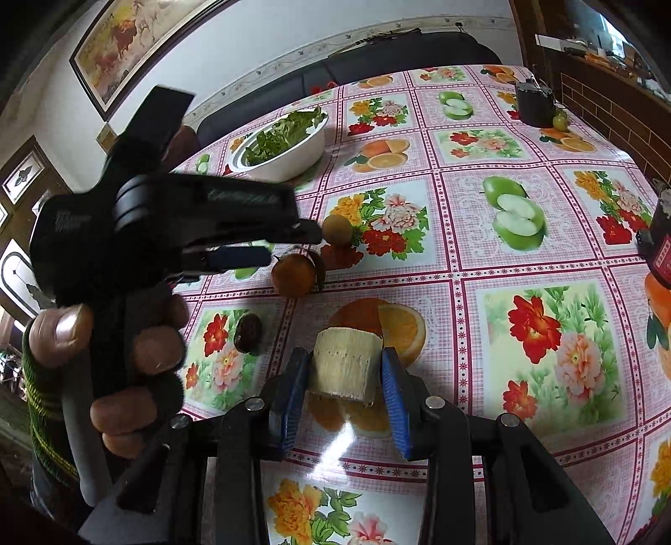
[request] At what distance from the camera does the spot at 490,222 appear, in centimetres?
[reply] 17.1 cm from the camera.
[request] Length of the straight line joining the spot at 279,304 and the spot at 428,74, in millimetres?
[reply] Just about 454 mm.
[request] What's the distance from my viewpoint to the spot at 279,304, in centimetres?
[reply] Estimated at 20.2 cm.
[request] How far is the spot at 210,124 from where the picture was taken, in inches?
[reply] I'd estimate 48.8 in.
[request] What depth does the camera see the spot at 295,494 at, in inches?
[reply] Approximately 4.5 in.
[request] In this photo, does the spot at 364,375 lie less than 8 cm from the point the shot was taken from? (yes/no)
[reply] No.
